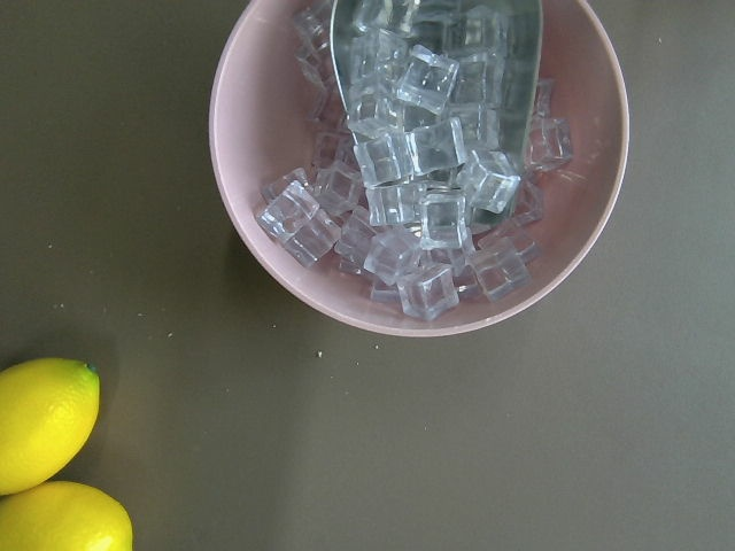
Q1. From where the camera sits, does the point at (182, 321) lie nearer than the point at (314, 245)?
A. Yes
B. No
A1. B.

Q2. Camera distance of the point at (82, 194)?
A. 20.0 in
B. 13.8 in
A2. B.

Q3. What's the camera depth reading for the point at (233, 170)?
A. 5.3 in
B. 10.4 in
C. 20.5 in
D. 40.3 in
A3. B.

